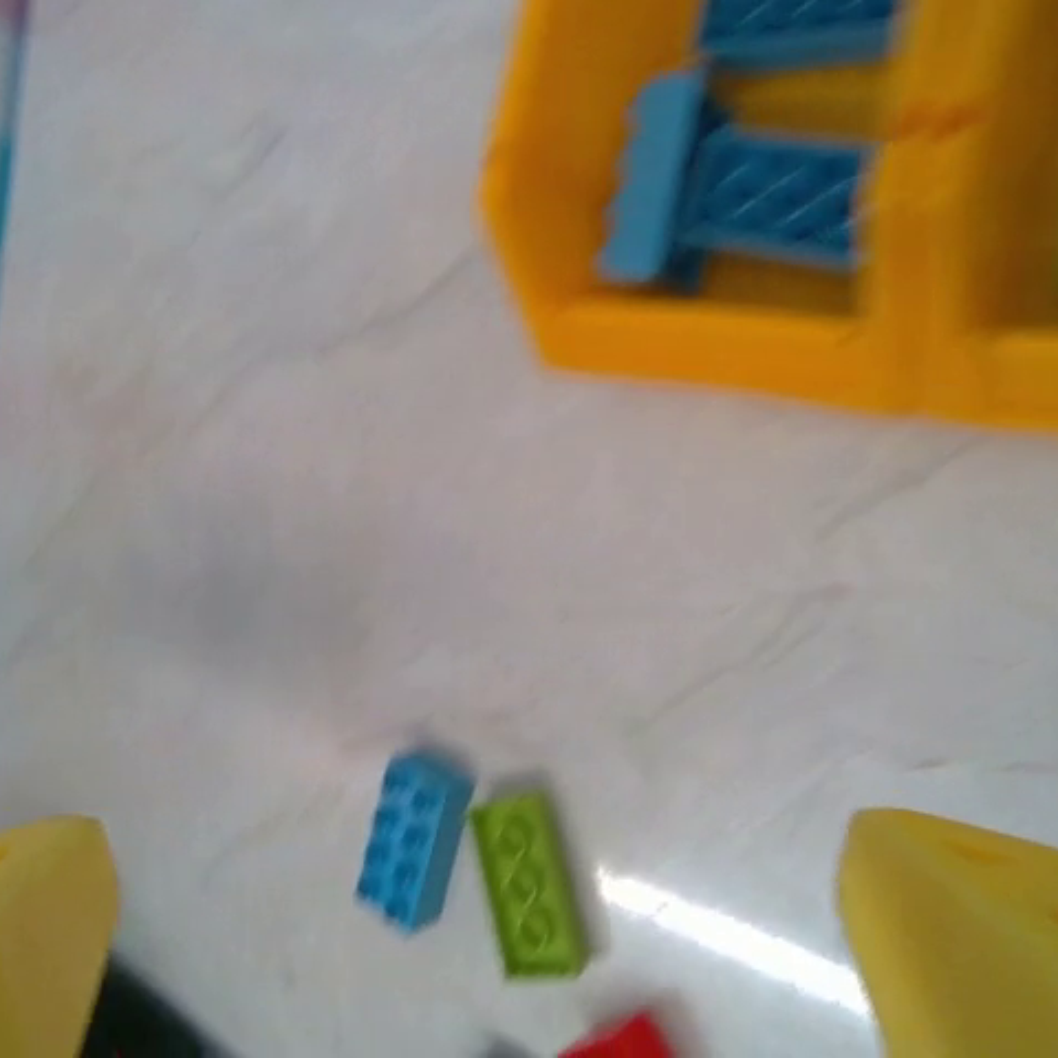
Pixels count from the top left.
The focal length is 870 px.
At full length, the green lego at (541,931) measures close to 2.5 inches.
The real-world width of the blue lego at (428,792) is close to 1.4 inches.
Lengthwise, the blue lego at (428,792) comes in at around 2.6 inches.
